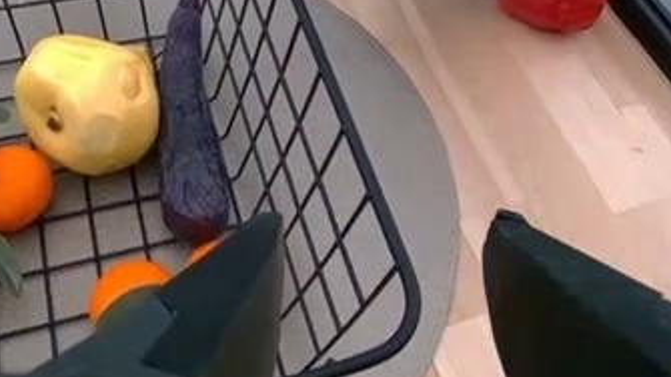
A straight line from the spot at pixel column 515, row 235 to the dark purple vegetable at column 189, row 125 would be 26.0cm long.
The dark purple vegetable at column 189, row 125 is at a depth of 33.3cm.
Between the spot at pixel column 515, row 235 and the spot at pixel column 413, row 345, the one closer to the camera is the spot at pixel column 515, row 235.
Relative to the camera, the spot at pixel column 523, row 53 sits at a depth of 45.1cm.
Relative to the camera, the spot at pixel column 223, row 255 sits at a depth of 8.9cm.
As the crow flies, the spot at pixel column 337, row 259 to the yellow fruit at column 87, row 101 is 15.2cm.
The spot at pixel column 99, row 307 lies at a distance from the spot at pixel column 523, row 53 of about 32.3cm.
